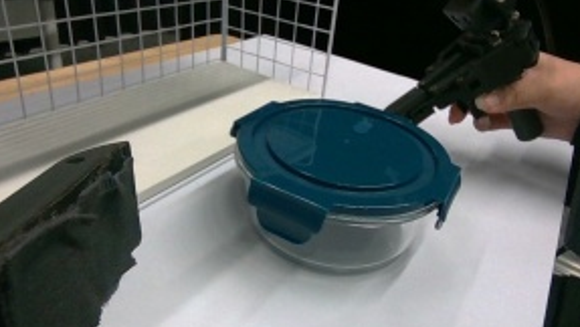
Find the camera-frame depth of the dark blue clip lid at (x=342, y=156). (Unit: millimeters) 288 mm.
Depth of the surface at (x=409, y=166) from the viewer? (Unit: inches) 11.3 in.
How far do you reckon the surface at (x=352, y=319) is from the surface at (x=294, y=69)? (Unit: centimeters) 41.8 cm.
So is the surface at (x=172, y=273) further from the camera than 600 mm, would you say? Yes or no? No.
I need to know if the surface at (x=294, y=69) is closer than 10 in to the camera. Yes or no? No.
